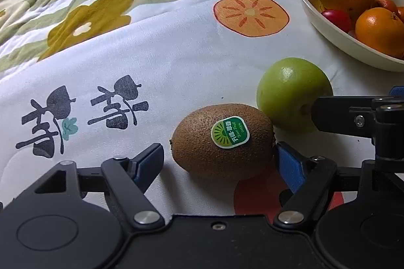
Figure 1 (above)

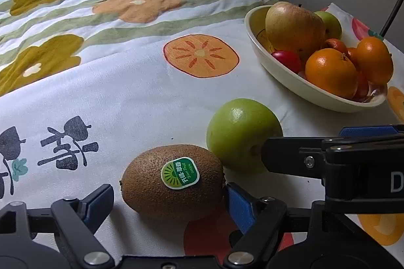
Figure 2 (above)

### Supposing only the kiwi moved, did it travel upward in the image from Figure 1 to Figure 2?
no

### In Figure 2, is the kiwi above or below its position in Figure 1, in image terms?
below

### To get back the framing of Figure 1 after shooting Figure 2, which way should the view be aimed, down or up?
down

